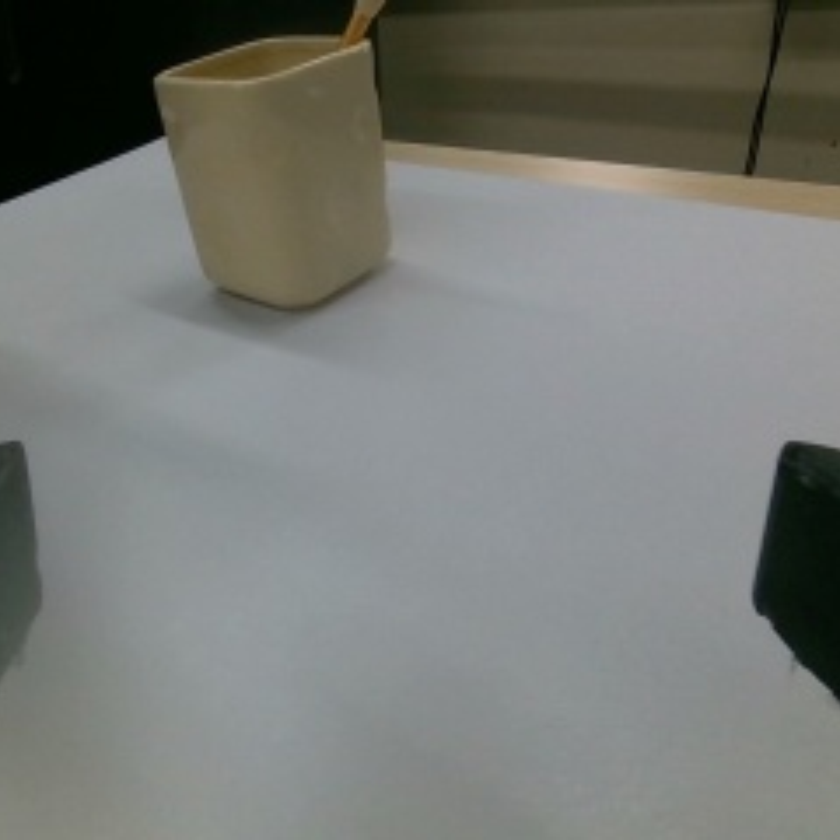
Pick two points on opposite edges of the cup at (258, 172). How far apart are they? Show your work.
True size ~ 9.8 cm
Opposite edges: (183, 191), (383, 141)
Apparent size = sqrt((383 - 183)**2 + (191 - 141)**2) = 206 px
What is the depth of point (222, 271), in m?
0.38
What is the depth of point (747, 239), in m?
0.36
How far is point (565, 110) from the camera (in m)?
1.47
